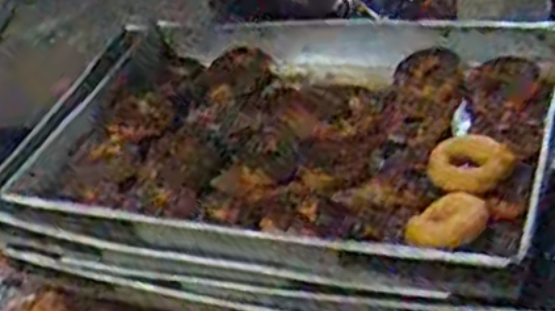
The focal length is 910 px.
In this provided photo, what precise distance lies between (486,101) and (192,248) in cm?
38.9

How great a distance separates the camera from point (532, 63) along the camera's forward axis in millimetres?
1062

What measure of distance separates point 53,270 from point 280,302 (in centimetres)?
28.9

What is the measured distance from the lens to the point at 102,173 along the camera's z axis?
114.0cm

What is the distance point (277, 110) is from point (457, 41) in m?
0.249

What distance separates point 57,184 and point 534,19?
0.617 meters

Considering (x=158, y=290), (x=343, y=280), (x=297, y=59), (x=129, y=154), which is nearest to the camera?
(x=343, y=280)

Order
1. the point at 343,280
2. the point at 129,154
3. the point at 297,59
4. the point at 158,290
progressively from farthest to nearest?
1. the point at 297,59
2. the point at 129,154
3. the point at 158,290
4. the point at 343,280

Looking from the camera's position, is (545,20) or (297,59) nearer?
(545,20)

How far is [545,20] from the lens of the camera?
40.92 inches

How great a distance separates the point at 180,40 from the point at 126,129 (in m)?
0.228

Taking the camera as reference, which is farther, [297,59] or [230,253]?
[297,59]

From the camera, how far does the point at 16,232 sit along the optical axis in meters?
1.078

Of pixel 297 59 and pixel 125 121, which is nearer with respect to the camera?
pixel 125 121

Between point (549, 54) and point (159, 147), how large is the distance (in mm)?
492

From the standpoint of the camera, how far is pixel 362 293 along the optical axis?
0.910 metres

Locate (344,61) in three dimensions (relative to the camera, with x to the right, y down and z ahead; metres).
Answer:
(0.093, -0.132, 1.256)

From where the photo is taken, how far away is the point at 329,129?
1.098 meters

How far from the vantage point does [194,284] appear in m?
1.005

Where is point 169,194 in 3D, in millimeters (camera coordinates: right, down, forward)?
(-130, 48, 1108)

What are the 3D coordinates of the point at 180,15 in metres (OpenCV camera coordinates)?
(-0.139, -0.201, 1.304)

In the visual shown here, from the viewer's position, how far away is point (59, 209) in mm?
1001

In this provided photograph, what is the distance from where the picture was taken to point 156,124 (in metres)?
1.149
